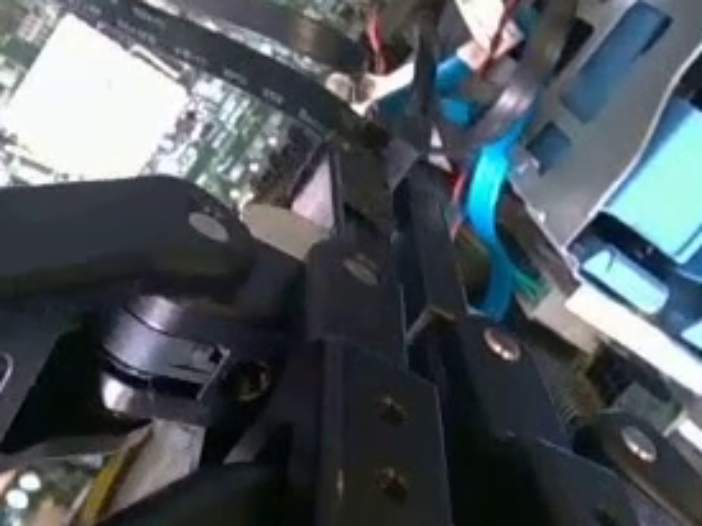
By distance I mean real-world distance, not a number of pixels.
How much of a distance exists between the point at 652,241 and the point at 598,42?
0.058 meters

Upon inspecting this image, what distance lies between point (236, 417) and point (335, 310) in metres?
0.017

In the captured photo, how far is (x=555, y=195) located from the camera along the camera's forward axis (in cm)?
22.1

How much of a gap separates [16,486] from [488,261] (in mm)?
200

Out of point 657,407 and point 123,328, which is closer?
point 123,328

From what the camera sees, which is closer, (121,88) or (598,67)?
(598,67)

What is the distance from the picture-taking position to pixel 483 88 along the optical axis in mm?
240

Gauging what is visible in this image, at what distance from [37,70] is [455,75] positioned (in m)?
0.128

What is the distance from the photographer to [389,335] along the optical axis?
116 mm

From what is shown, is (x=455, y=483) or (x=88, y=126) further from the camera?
(x=88, y=126)

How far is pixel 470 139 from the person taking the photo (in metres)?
0.239

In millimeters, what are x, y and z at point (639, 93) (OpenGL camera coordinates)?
(61, 36, -214)

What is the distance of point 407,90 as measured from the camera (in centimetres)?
25.9

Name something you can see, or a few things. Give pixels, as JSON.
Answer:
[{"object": "blue flat cable", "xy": [486, 185]}]

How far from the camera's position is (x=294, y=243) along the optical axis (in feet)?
0.425

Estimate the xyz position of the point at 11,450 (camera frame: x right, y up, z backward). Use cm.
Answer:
(-3.6, -2.0, -10.6)

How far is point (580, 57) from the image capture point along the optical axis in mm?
245

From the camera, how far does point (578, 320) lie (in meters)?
0.276
